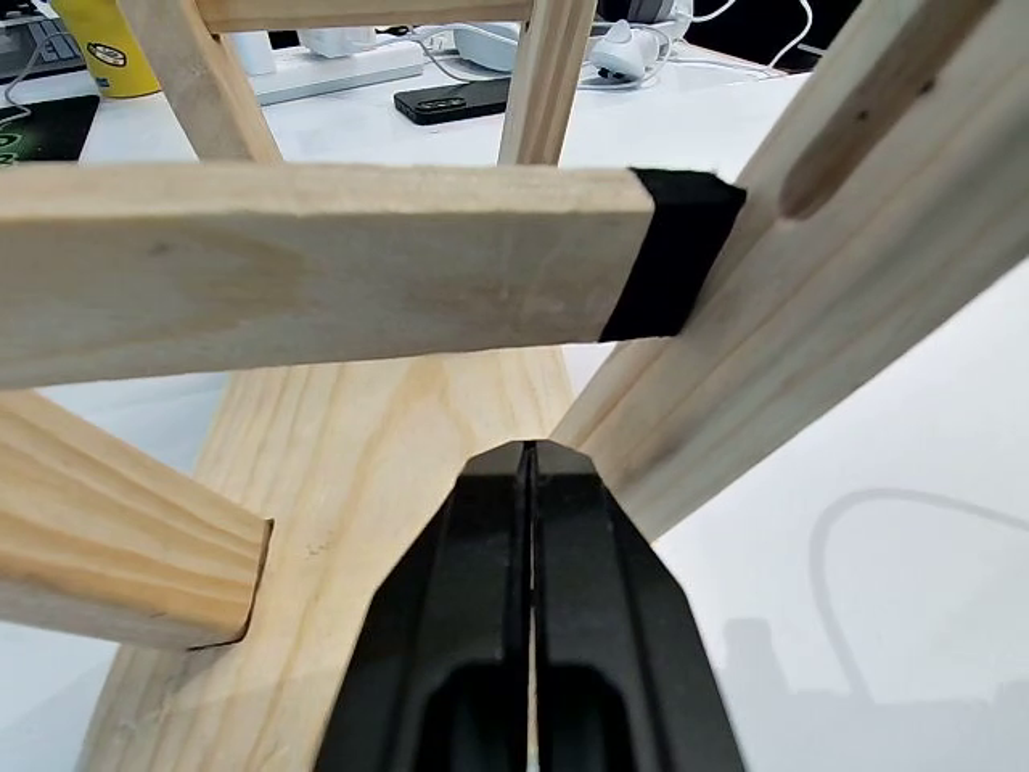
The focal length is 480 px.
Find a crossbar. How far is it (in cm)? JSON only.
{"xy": [322, 264], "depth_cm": 5.8}
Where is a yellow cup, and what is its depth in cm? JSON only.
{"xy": [98, 49], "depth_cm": 48.6}
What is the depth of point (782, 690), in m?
0.146
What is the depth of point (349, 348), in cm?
7.0
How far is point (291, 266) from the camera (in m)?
0.058
